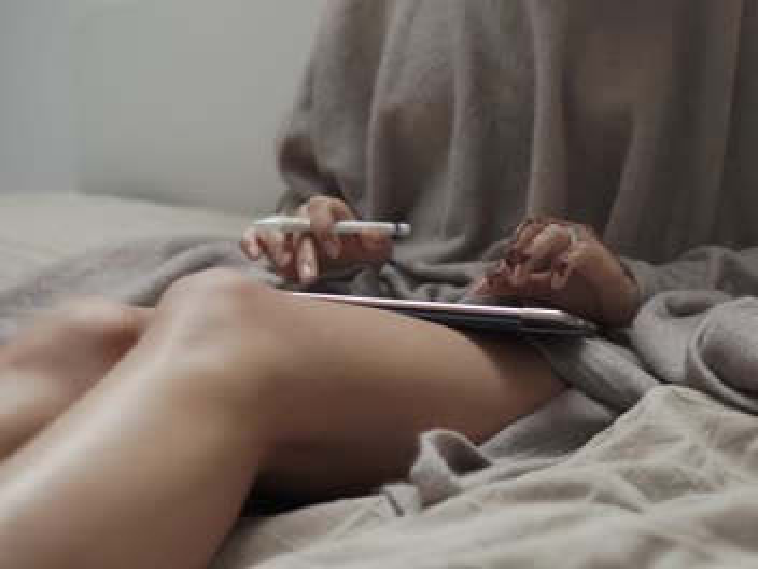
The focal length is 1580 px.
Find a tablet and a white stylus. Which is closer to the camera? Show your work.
Tablet: at (476, 315), depth ~ 114.1 cm
White stylus: at (337, 227), depth ~ 135.1 cm
Comparison: 114.1 < 135.1
Closer to the camera: tablet
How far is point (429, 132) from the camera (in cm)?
152.4
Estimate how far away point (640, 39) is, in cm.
144.9
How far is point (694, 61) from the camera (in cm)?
145.4
